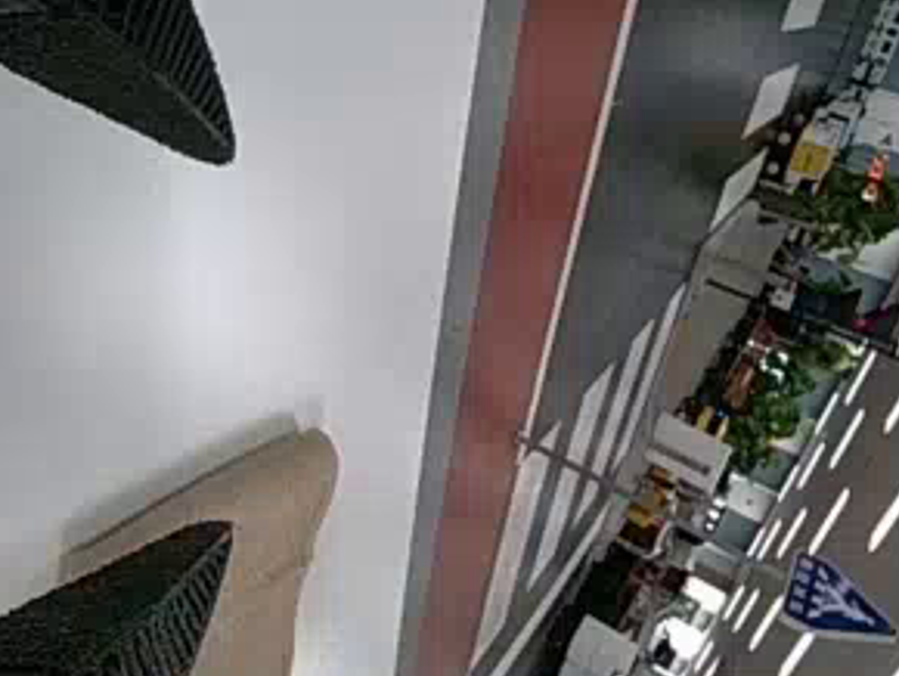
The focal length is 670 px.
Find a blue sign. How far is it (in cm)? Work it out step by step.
Pixel: (832, 612)
Opposite edges: (787, 588), (878, 611)
Span in pixels = √((878 − 787)² + (611 − 588)²) = 94 px
True span ≈ 41.3 cm
Distance = focal length × true span ÷ span in pixels = 670 × 41.3 ÷ 94 = 294.4 cm
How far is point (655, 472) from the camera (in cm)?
860.6
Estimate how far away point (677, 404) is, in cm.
963.1
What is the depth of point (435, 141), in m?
0.475
